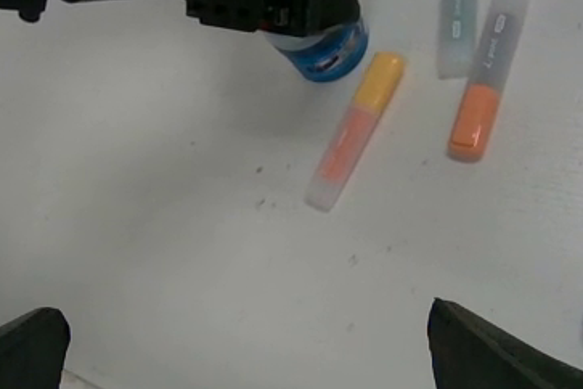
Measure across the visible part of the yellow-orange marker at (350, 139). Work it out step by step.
Real size ≈ 12.1 cm
Edges: (316, 207), (394, 54)
Size in the image = √((394 - 316)² + (207 - 54)²) = 172 px
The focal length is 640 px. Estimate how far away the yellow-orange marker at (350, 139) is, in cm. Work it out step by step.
Distance from the camera = focal length · real size / size in the image = 640 · 12.1 / 172 = 45.0 cm
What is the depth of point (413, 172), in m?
0.437
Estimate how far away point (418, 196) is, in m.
0.431
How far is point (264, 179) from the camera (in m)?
0.490
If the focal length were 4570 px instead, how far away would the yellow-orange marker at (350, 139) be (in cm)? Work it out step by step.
Distance from the camera = focal length · real size / size in the image = 4570 · 12.1 / 172 = 321.5 cm
